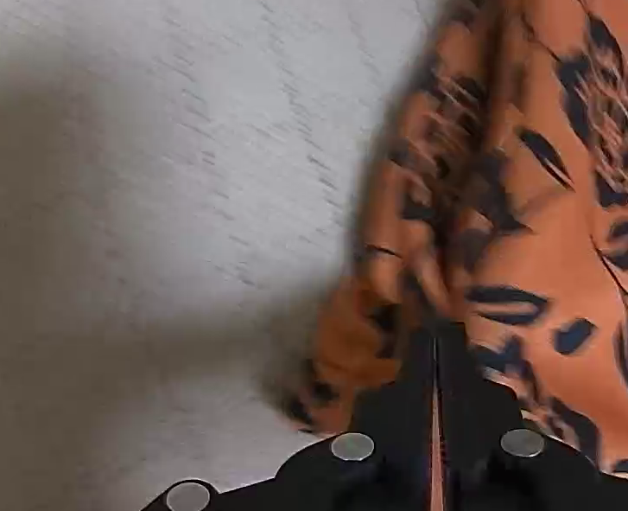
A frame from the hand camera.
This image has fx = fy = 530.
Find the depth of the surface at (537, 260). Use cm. ~14.3 centimeters
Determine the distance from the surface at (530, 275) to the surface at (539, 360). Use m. ~0.025 meters
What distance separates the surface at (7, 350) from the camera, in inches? ~5.5 inches
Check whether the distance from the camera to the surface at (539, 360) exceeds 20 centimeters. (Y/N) N
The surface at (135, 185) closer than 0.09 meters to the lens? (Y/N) N
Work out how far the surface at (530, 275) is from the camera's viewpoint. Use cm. ~14.2 centimeters
